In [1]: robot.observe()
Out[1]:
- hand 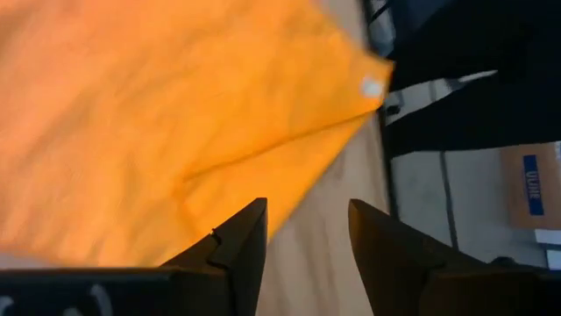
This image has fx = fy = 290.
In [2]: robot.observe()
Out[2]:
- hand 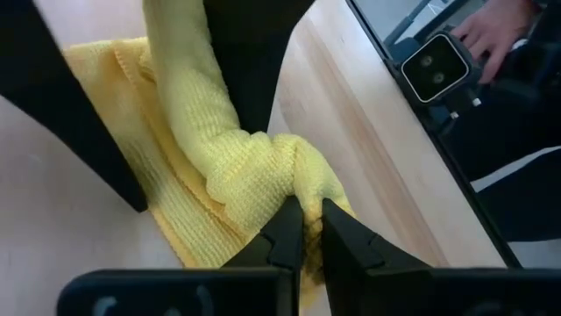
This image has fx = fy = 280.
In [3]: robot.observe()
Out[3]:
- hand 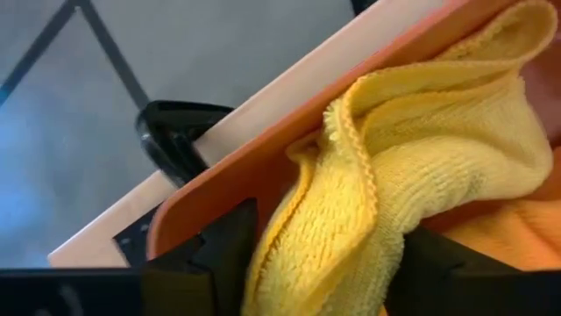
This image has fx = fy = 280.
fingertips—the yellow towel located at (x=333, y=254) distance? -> about 0.043 m
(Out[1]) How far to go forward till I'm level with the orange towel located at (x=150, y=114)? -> about 0.107 m
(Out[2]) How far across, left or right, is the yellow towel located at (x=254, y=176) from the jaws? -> left: 0.020 m
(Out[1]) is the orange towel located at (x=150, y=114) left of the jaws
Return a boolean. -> true
